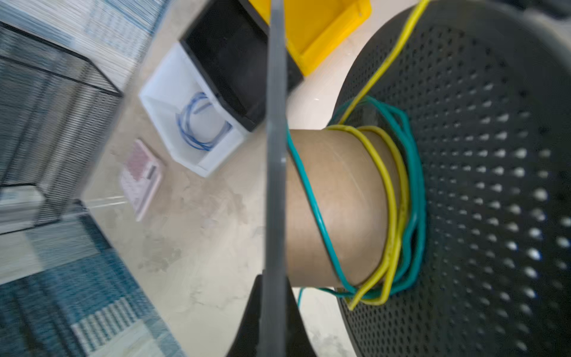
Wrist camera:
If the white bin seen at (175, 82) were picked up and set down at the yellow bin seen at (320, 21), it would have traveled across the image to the right.
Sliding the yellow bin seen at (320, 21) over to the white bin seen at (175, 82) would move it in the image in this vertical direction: down.
